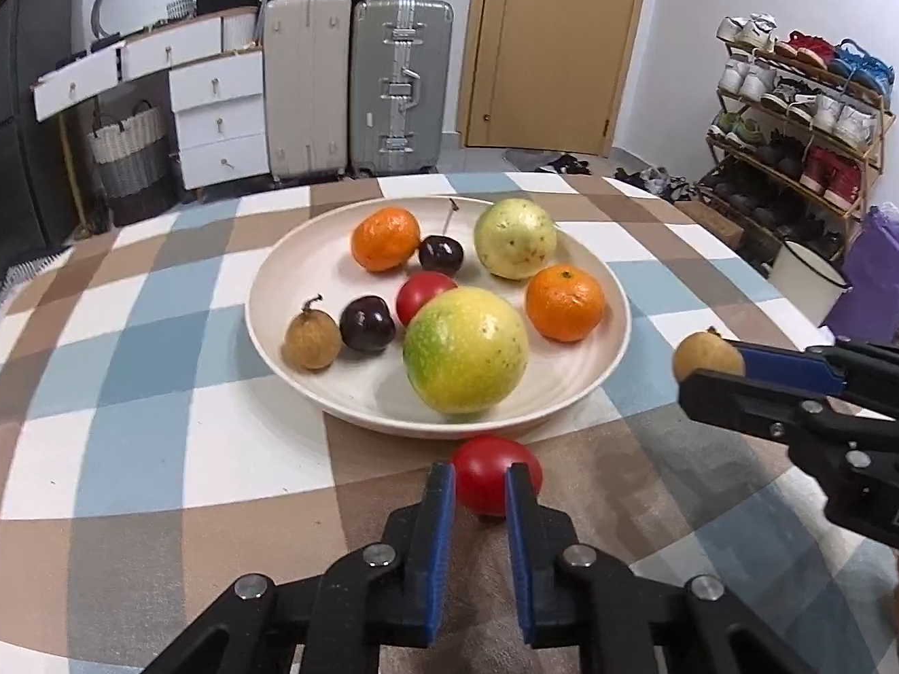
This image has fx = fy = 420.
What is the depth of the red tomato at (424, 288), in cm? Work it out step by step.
Real size ≈ 3.5 cm
Edge pixels: (396, 311), (443, 273)
Apparent size = √((443 − 396)² + (311 − 273)²) = 60 px
Depth = focal length × real size ÷ apparent size = 420 × 3.5 ÷ 60 = 24.5 cm
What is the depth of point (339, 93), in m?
1.352
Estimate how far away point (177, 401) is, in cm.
19.3
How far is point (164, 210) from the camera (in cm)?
144.2
